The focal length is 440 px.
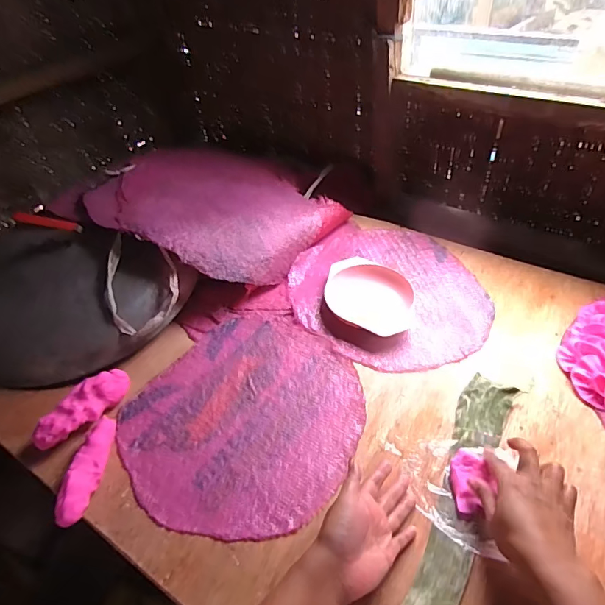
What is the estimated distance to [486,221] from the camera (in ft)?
3.231

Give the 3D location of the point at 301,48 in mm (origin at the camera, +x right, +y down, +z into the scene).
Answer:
(-2, -568, 993)

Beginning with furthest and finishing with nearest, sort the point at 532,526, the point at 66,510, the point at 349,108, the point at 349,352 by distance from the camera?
the point at 349,108 > the point at 349,352 > the point at 66,510 > the point at 532,526

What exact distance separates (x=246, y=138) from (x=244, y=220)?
1.835ft

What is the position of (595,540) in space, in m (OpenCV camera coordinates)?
(0.324, 0.264, 0.492)

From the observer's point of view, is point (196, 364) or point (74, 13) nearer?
point (196, 364)

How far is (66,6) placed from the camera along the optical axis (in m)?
1.071

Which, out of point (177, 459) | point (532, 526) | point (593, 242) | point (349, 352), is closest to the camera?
point (532, 526)

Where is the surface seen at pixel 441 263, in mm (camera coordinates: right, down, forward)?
(261, -74, 836)

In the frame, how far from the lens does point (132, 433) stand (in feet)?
2.022

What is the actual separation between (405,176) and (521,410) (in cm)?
62.4

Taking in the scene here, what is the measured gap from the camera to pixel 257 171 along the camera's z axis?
1.033 meters

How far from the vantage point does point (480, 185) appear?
962mm

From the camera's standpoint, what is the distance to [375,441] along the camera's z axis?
1.920ft

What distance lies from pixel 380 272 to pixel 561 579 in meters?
0.522

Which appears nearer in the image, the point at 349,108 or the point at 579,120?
the point at 579,120

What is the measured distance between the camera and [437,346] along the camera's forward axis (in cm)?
69.3

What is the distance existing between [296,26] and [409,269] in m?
0.600

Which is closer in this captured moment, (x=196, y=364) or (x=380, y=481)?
(x=380, y=481)

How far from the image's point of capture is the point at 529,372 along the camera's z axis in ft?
2.136

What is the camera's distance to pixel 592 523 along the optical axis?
50.6cm

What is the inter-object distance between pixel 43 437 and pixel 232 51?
0.997 meters

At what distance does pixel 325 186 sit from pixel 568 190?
49.1cm
